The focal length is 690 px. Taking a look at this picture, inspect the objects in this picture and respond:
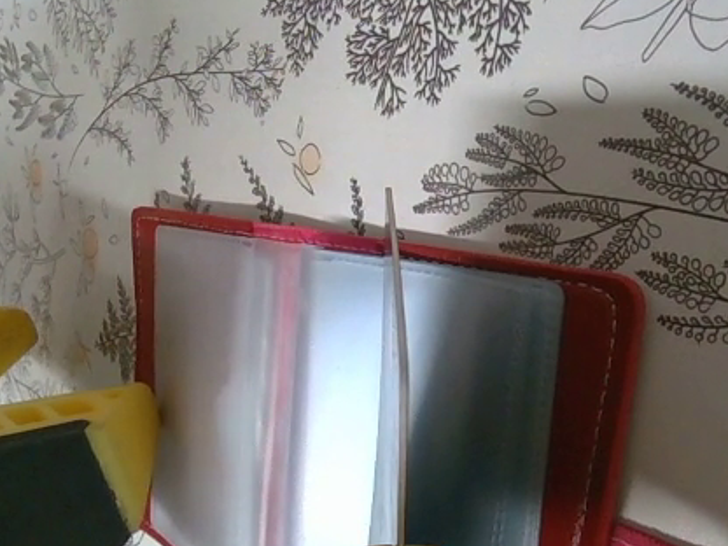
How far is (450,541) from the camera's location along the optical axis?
128 mm

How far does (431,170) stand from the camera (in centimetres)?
13.7

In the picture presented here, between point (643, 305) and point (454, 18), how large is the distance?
65 millimetres

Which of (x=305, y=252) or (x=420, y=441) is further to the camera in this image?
(x=305, y=252)

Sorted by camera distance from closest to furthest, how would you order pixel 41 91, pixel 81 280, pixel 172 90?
1. pixel 172 90
2. pixel 81 280
3. pixel 41 91

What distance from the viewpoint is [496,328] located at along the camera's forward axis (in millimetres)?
120

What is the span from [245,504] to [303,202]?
0.080 metres

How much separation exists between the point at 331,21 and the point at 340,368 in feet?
0.253

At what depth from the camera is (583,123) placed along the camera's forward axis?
11.3cm

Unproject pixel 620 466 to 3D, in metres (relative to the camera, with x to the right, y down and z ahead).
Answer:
(0.042, 0.032, 0.109)

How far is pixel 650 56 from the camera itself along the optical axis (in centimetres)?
10.5

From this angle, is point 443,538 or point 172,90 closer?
point 443,538

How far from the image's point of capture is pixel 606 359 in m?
0.106

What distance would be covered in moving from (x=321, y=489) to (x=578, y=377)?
71 mm

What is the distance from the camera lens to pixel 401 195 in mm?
143

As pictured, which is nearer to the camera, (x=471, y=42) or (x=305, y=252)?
(x=471, y=42)

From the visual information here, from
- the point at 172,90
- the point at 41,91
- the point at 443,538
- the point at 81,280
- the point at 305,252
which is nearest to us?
the point at 443,538

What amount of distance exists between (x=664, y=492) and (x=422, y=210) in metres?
0.069

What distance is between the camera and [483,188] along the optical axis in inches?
5.04

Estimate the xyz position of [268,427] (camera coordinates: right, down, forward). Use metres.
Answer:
(-0.023, 0.038, 0.167)

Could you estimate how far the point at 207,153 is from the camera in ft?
0.638

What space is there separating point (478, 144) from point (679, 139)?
0.037 metres

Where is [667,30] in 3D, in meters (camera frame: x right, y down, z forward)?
(0.046, -0.036, 0.103)
